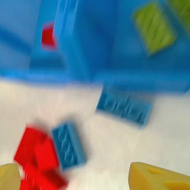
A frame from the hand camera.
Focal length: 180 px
required lateral move for the lone blue brick @ 124,107: right
sensor-to-lone blue brick @ 124,107 distance: 23 cm
